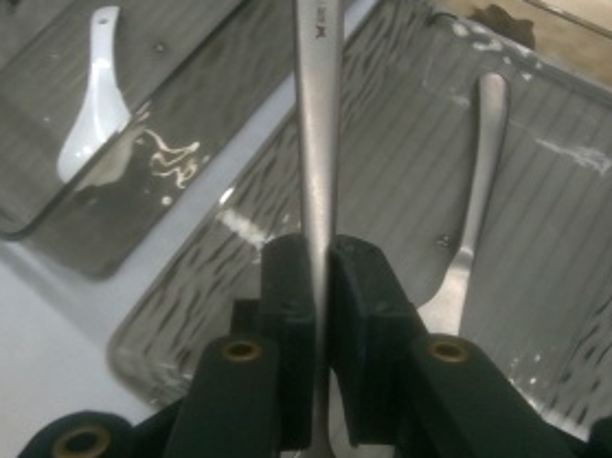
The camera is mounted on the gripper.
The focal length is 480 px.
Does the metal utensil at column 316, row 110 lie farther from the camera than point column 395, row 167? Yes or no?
no
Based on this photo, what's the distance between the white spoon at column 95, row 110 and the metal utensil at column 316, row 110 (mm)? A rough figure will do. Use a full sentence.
The 3D distance between the white spoon at column 95, row 110 and the metal utensil at column 316, row 110 comes to 204 mm.
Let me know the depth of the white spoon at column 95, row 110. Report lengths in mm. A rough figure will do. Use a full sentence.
The estimated depth of the white spoon at column 95, row 110 from the camera is 254 mm.
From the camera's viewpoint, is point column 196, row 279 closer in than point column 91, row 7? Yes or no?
yes
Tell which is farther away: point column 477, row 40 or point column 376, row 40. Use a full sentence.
Measured from the camera, the farther of point column 477, row 40 and point column 376, row 40 is point column 477, row 40.
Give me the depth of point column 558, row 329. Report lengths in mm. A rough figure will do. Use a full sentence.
The camera sees point column 558, row 329 at a depth of 229 mm.
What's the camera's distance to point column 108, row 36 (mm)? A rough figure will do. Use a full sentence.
From the viewpoint of this photo, point column 108, row 36 is 272 mm away.
